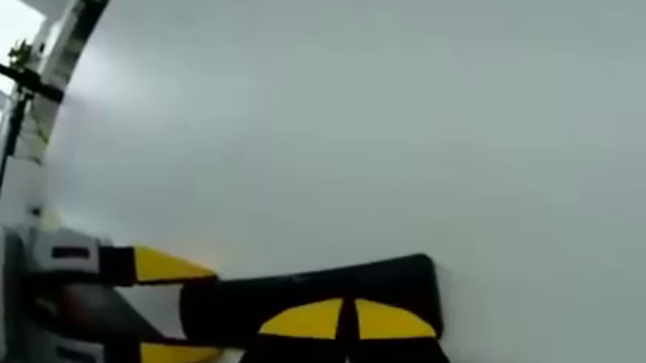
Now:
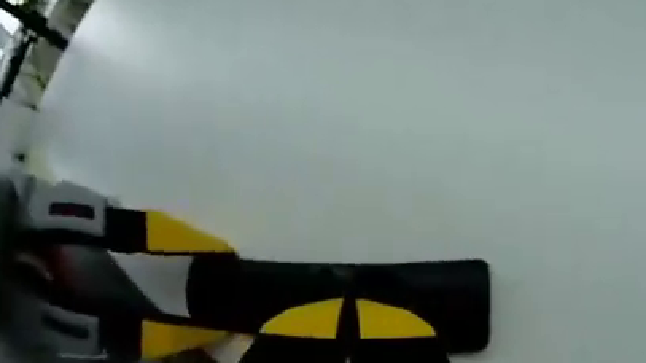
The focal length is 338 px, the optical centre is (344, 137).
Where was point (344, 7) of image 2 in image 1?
[301, 25]
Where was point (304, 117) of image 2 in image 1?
[273, 138]
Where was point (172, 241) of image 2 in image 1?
[159, 270]
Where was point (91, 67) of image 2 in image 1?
[86, 115]
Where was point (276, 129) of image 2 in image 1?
[249, 153]
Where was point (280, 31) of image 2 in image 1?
[246, 57]
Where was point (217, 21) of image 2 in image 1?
[191, 56]
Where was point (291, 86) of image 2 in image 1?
[260, 110]
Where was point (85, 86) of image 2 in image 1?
[82, 134]
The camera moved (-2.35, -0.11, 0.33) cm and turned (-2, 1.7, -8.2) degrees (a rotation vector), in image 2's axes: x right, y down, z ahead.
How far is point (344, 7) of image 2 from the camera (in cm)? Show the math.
In image 1: (301, 25)
Lens distortion: too large to triangulate
Depth by eye: about 20.8 cm
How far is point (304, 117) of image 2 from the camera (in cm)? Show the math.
In image 1: (273, 138)
Lens distortion: small
Without the rotation = (273, 138) rotated by (2, -1.7, 8.2) degrees = (264, 115)
Shift in x = 264 - 304 = -40 px
Pixels from centre = 264 - 344 = -80 px
Depth = (focal length * move right - pixels from centre * move ahead) / shift = (338 * (-2.35) - (-80) * 0.33) / (-40) = (-794.3 - (-26.4)) / (-40) = -767.9 / (-40) = 19.2 cm
